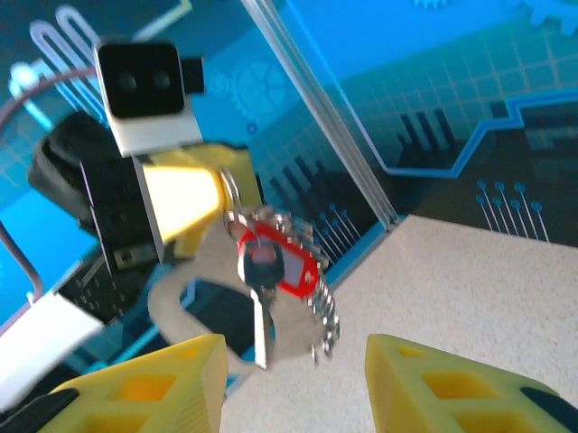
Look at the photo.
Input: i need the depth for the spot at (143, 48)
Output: 190 millimeters
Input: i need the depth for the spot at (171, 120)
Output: 212 millimeters
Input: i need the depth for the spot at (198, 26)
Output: 742 millimeters
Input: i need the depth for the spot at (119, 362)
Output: 791 millimeters
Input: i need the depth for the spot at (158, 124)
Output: 209 millimeters
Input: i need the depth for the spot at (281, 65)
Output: 831 millimeters
